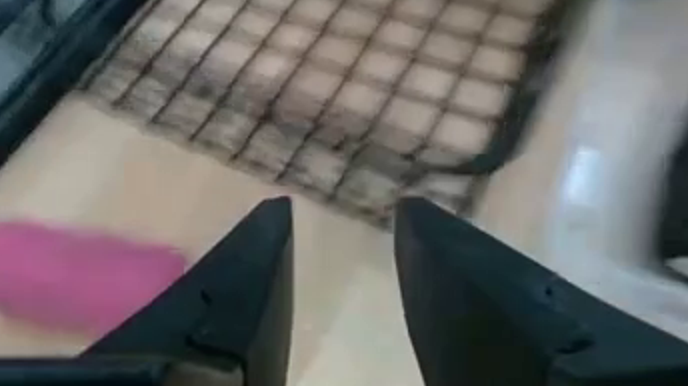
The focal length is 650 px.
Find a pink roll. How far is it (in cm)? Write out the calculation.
Position in the image: (69, 279)
Edges: (64, 328), (78, 229)
Apparent size = √((78 - 64)² + (328 - 229)²) = 100 px
Real size ≈ 4.2 cm
Distance = focal length × real size / apparent size = 650 × 4.2 / 100 = 27.3 cm
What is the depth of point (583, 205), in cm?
29.1
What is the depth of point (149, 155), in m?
0.349
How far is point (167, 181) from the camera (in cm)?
33.7
